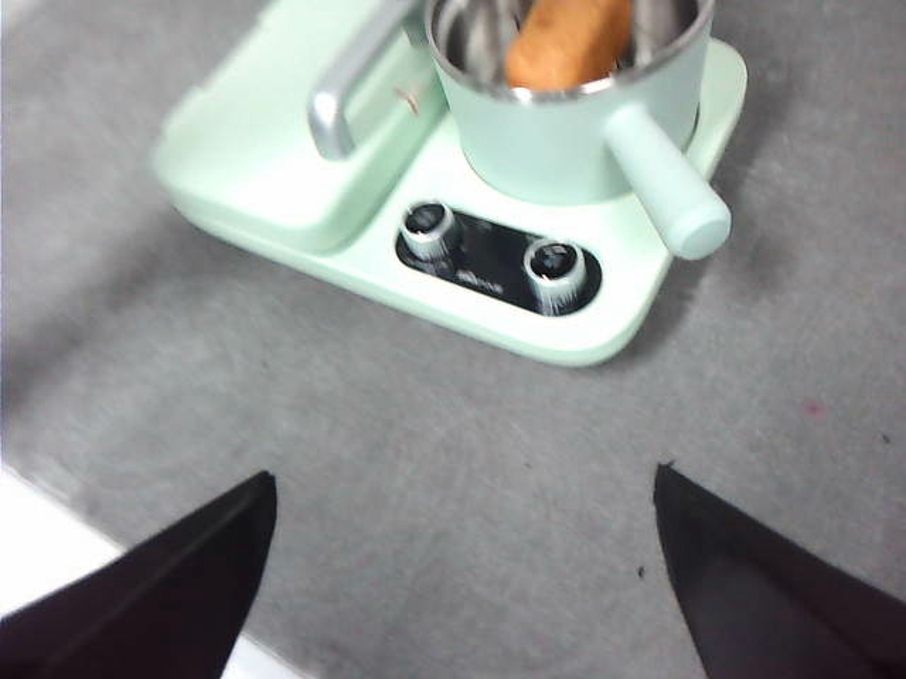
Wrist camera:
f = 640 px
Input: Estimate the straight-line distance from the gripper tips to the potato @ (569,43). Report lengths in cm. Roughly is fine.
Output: 29 cm
